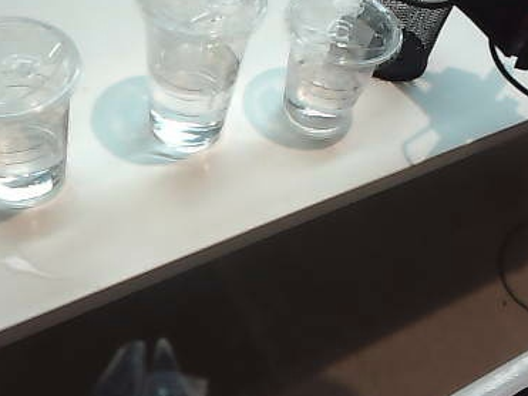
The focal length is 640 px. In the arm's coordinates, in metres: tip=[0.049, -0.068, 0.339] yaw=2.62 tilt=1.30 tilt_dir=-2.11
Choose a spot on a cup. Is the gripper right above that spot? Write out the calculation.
Cup: pixel (4, 73)
Where the gripper would land: below the picture
Gap right in the picture: about -0.115 m
Gap up in the picture: about 0.278 m
Picture right, in the arm's axes = (cos(yaw), sin(yaw)) = (cos(2.62), sin(2.62)) = (-0.867, 0.498)
Picture up, in the arm's axes = (-sin(yaw), cos(yaw)) = (-0.498, -0.867)
Move = gap right * picture right + gap up * picture up = -0.115 * (-0.867, 0.498) + 0.278 * (-0.498, -0.867) = (-0.039, -0.298) m
Target = tip + move = (0.049, -0.068) + (-0.039, -0.298) = (0.010, -0.366) m
Distance to move = sqrt((-0.039)^2 + (-0.298)^2) = 0.301 m
Lined up (within 0.02 m)? 0.301 >= 0.02, so no
